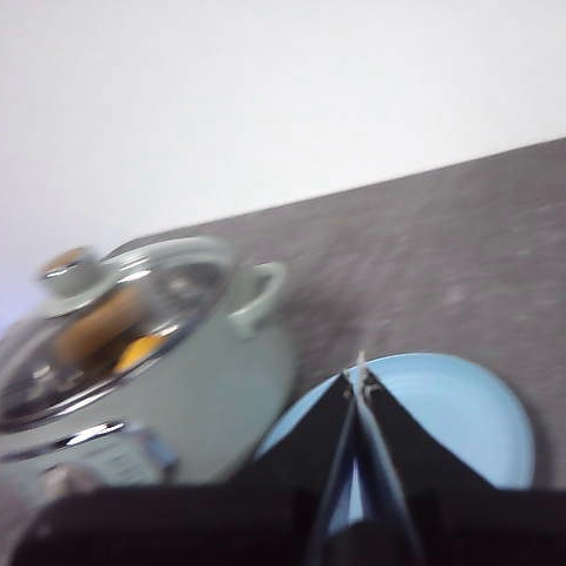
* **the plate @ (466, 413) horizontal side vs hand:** right
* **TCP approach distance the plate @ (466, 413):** 8.2 in
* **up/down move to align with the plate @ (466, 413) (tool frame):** 6.1 in down
